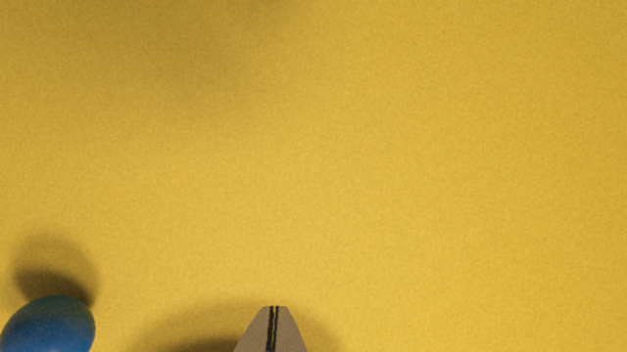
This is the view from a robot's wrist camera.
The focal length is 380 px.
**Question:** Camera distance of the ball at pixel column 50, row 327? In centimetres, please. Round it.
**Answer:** 19 centimetres

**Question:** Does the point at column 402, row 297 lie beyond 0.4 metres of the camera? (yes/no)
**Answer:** No

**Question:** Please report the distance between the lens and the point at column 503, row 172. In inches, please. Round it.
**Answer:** 9 inches

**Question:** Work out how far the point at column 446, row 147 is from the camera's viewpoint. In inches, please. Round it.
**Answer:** 9 inches

